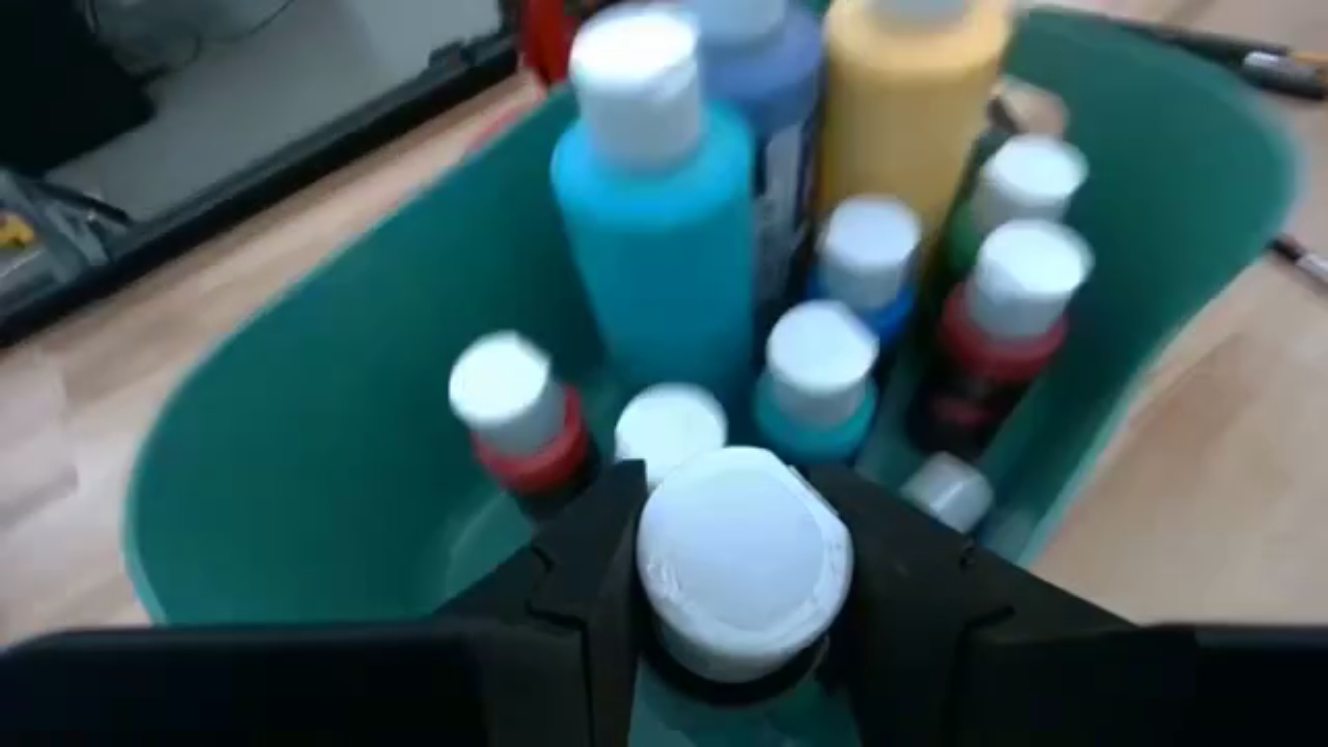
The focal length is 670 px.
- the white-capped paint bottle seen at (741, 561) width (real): 2.6 cm
